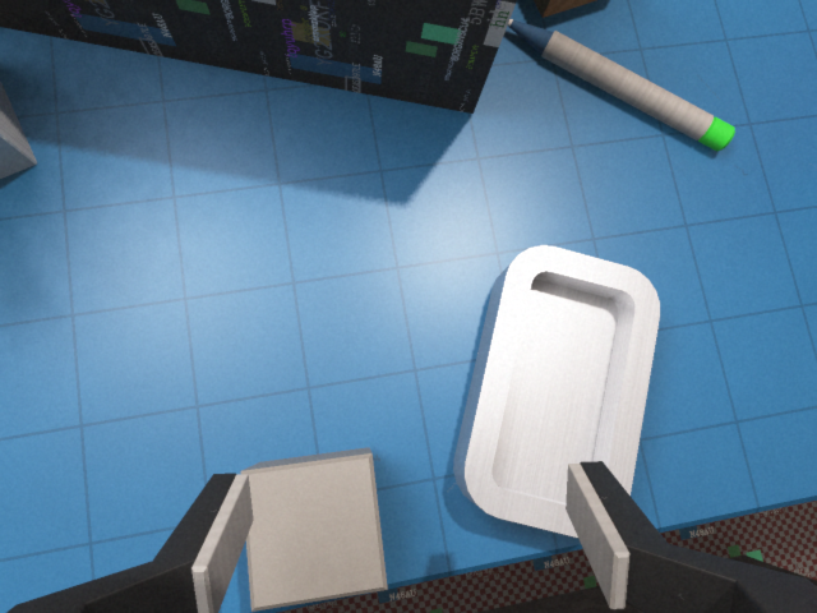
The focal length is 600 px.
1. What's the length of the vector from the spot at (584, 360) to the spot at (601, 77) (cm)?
9.8
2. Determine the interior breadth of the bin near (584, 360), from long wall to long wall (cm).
3.2
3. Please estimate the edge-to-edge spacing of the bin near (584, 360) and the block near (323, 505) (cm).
2.5
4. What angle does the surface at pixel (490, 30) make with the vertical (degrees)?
0
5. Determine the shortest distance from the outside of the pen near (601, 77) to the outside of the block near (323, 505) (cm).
14.5
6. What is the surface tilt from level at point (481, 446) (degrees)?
0
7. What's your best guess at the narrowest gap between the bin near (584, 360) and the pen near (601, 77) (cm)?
6.1
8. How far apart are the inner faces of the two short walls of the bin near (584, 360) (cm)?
6.5
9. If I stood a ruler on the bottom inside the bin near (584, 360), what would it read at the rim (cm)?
1.2
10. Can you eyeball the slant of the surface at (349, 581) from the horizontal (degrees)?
0
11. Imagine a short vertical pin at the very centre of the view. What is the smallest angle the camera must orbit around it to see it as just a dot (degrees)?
12
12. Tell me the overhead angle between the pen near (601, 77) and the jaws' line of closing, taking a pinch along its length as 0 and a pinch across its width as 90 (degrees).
30
